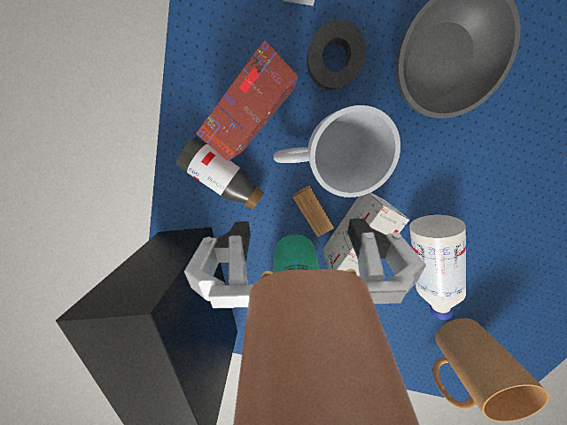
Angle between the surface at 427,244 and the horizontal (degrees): 50 degrees
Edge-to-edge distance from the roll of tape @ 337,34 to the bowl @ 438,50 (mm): 32 mm
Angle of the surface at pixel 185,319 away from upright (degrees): 0 degrees
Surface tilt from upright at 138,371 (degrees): 90 degrees
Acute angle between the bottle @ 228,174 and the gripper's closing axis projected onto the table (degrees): 38 degrees
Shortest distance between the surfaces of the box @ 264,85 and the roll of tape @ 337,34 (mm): 23 mm
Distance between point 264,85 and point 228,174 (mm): 113 mm
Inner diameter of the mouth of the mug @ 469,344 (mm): 85 mm
